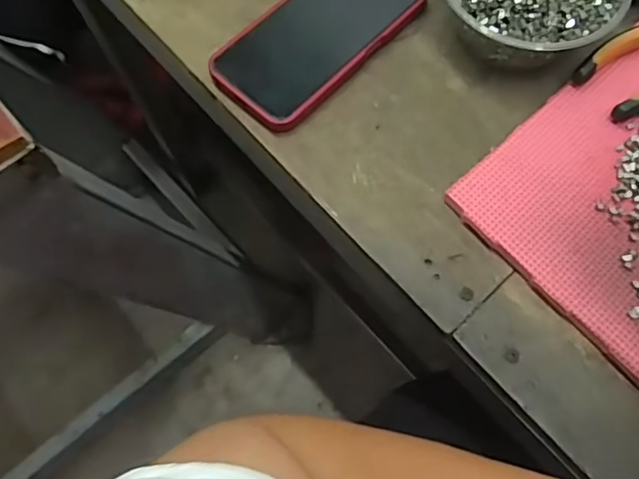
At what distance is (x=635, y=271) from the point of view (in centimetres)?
34.5

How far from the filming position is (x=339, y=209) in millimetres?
387

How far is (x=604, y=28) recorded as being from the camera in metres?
0.360

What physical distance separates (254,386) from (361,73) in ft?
2.461

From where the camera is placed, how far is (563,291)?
34.8 centimetres

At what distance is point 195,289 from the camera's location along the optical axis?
80.6 centimetres

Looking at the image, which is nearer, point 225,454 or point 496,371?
point 225,454

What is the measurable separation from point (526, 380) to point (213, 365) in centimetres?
78.8

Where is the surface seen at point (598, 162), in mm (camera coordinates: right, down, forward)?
(189, -52, 372)

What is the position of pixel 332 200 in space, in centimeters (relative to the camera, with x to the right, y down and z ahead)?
(1.0, -2.7, 38.9)

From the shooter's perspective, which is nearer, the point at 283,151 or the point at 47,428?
the point at 283,151

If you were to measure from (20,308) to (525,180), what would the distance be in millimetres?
977

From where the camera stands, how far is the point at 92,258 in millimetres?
612

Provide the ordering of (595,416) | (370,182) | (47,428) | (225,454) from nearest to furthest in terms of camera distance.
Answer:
(225,454) → (595,416) → (370,182) → (47,428)

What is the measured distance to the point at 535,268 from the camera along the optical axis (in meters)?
0.353

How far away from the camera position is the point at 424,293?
365 millimetres

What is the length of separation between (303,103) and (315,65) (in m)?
0.033

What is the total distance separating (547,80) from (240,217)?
778 mm

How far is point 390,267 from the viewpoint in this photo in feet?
1.215

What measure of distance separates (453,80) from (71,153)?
0.800 metres

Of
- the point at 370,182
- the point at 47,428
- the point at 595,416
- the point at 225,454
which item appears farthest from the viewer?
the point at 47,428

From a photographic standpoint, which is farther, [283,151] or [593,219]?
[283,151]

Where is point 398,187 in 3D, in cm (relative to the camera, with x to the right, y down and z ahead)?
(5.4, -3.6, 39.1)
